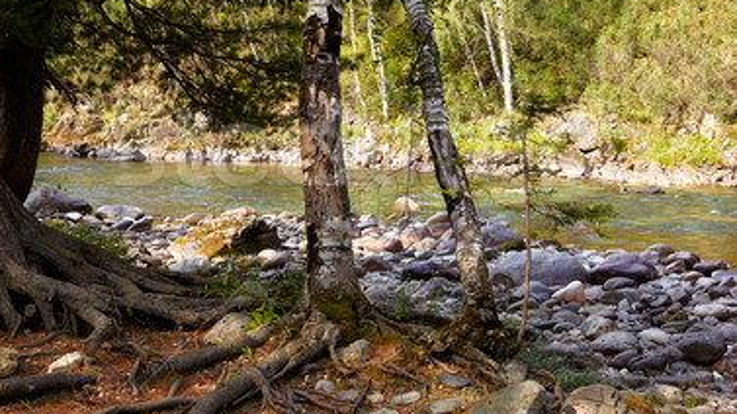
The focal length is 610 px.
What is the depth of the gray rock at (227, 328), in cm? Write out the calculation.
Edges: (202, 340), (252, 320)
Physical size ≈ 39.8 cm
Apparent size = √((252 - 202)² + (340 - 320)²) = 54 px
Depth = focal length × physical size / apparent size = 610 × 39.8 / 54 = 449.6 cm
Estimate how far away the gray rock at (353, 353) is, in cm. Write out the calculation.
Edges: (340, 360), (372, 344)
Physical size ≈ 23.9 cm
Apparent size = √((372 - 340)² + (360 - 344)²) = 36 px
Depth = focal length × physical size / apparent size = 610 × 23.9 / 36 = 405.0 cm
